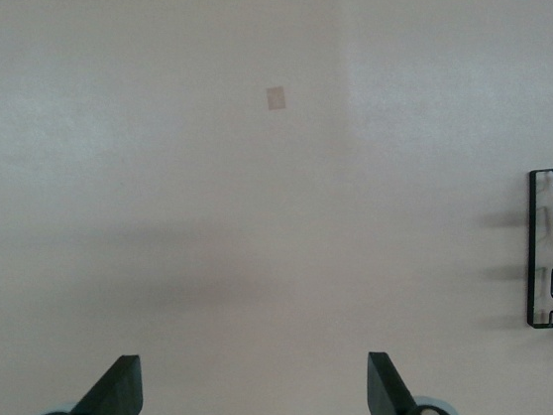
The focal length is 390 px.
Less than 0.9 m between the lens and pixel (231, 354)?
yes

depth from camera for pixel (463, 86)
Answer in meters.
0.516 m

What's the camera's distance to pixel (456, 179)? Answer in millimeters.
530 mm

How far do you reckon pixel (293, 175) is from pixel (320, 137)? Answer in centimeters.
6.4 cm

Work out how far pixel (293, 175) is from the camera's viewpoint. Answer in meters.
0.543 m

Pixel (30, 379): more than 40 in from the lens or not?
no

